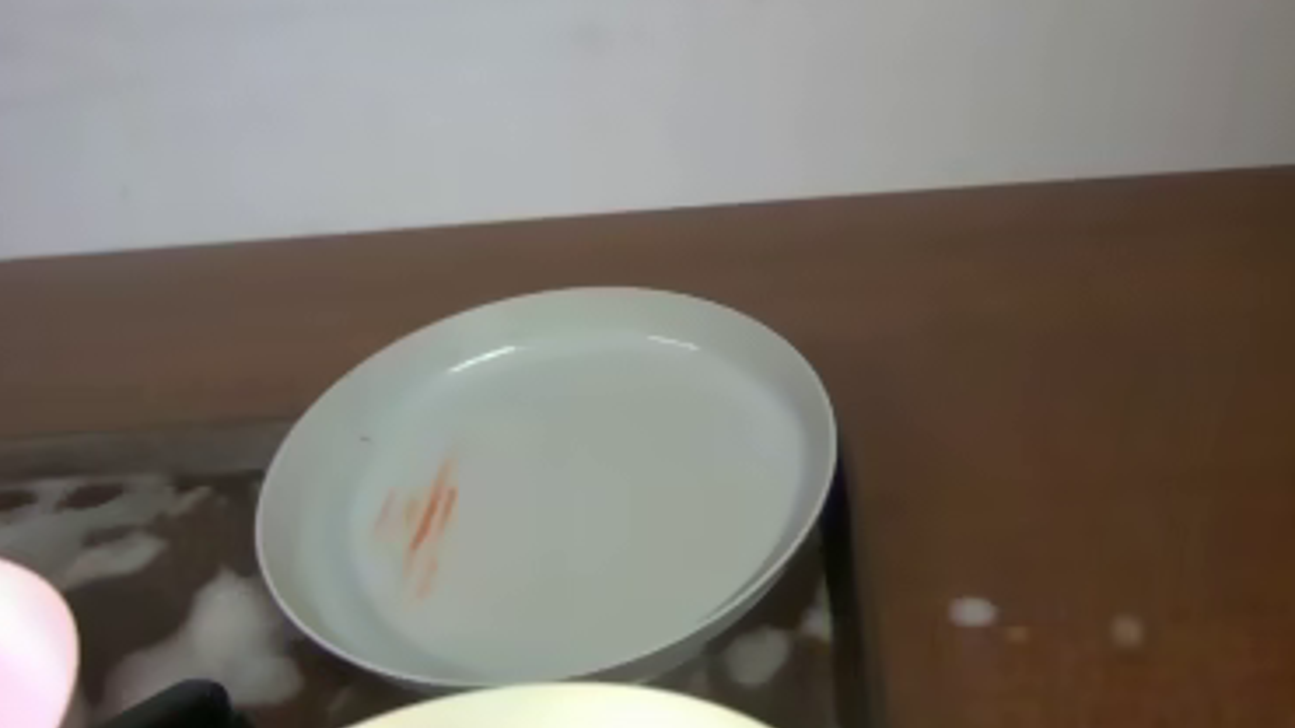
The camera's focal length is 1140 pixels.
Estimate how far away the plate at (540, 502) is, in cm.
36.5
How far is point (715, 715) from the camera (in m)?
0.281
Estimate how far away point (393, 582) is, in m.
0.356
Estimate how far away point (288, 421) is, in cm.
43.2
